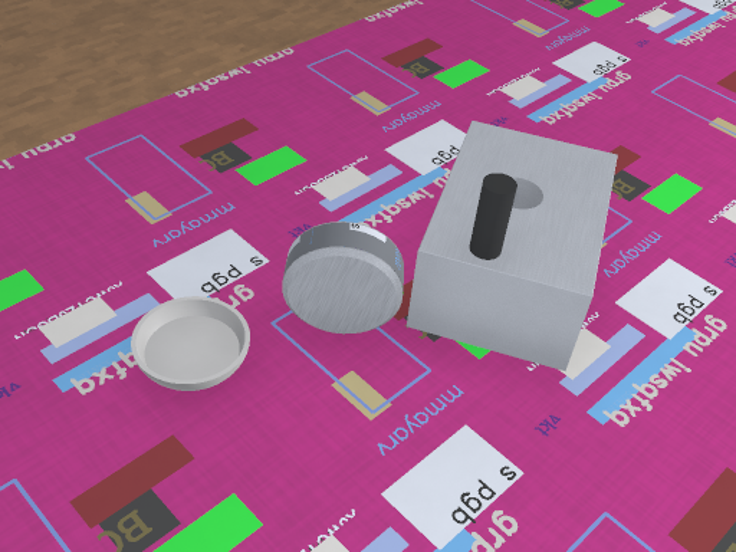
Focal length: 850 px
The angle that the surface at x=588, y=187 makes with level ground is 0°.
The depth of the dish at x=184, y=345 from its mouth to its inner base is 13 mm.
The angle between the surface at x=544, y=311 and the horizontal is 90°.
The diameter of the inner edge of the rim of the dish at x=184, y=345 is 75 mm.
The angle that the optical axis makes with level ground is 44°.
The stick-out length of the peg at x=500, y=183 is 57 mm.
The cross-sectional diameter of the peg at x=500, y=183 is 22 mm.
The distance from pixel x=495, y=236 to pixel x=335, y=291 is 116 mm.
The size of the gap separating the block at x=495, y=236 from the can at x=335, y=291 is 7 mm.
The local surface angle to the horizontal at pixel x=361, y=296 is 90°.
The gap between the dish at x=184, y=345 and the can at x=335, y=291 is 31 mm.
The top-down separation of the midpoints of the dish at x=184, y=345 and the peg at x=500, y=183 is 204 mm.
